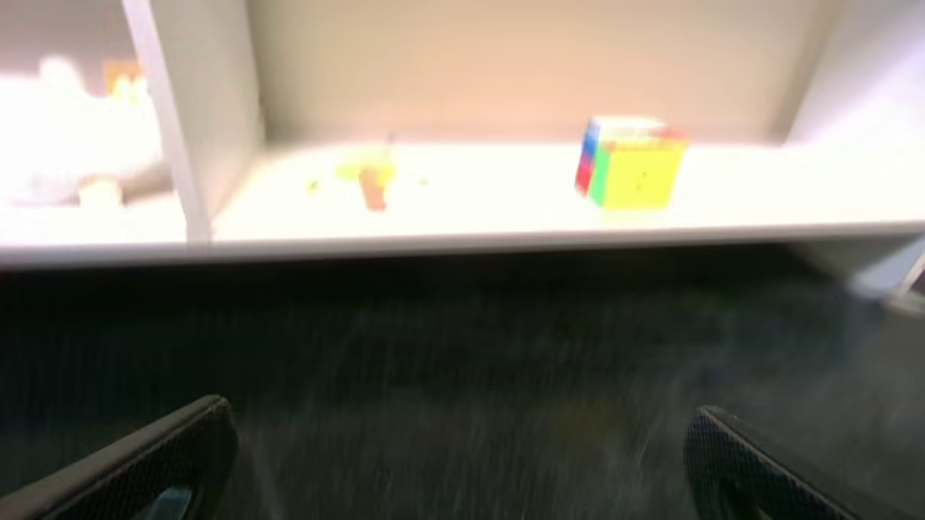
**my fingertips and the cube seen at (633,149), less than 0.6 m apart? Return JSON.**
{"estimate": true}

